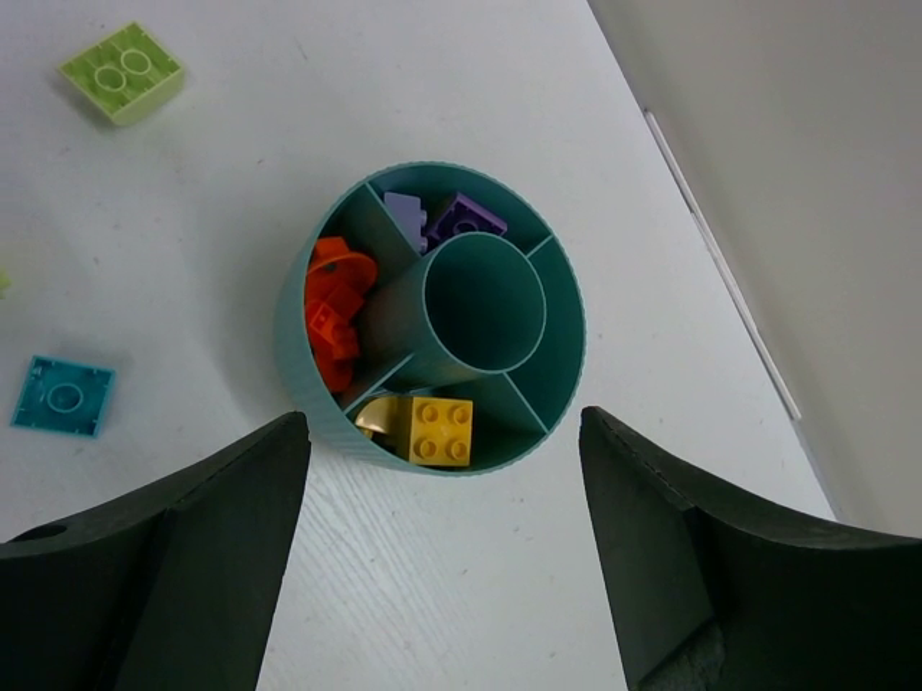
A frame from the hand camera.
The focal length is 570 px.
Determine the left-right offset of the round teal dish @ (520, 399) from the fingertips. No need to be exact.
Estimate: 0.03 m to the right.

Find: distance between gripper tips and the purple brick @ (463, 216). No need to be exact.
The gap is 0.17 m.

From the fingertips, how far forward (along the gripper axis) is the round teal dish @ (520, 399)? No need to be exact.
0.08 m along the approach axis.

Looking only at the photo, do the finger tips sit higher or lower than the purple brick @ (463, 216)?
The finger tips are lower in the photo.

